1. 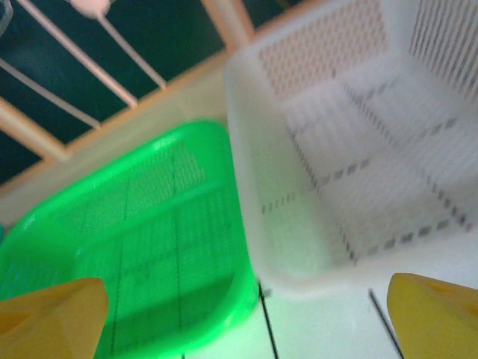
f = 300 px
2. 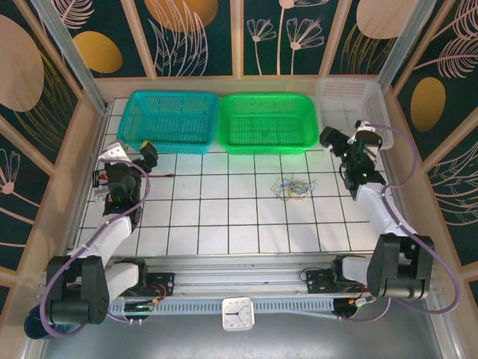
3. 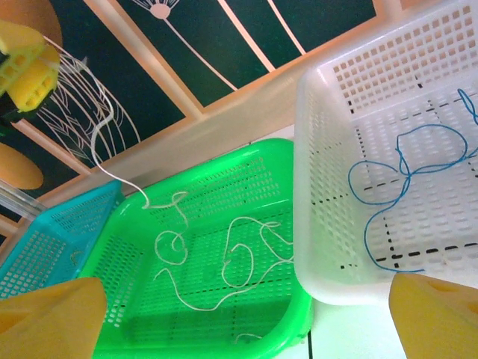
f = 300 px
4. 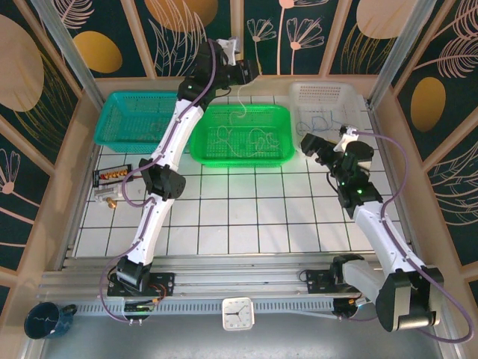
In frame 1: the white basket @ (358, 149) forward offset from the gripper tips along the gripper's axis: 25.5 cm.
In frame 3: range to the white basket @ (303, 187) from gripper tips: 21.5 cm.
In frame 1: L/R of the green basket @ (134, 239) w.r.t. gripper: Left.
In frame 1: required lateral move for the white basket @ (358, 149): Right.
